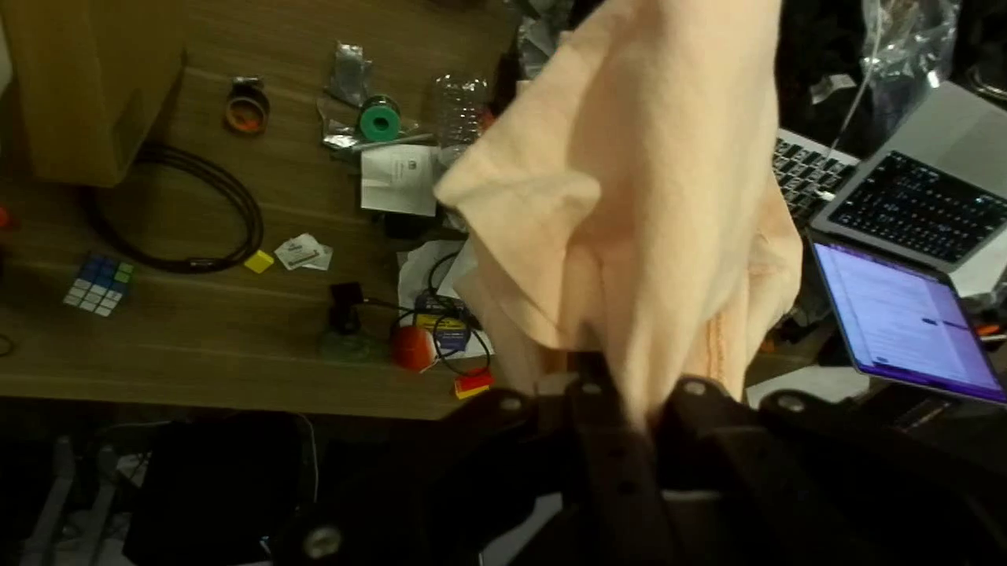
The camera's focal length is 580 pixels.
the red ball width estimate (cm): 7.2
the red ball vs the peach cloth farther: red ball
